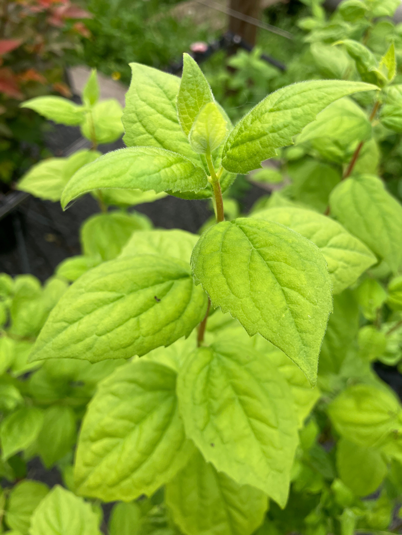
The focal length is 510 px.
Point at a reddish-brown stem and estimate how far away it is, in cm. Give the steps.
Location: (203, 326)
Edges: (198, 346), (209, 298)
Size in the image = sqrt((209 - 198)^2 + (346 - 298)^2) = 49 px
Real size ≈ 1.8 cm
Depth = focal length * real size / size in the image = 510 * 1.8 / 49 = 18.7 cm
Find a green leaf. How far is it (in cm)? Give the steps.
Location: (122, 311)
Edges: (34, 346), (199, 288)
Size in the image = sqrt((199 - 34)^2 + (346 - 288)^2) = 175 px
Real size ≈ 5.2 cm
Depth = focal length * real size / size in the image = 510 * 5.2 / 175 = 15.2 cm
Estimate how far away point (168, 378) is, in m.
0.192
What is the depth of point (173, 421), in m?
0.185
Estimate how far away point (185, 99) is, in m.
0.138
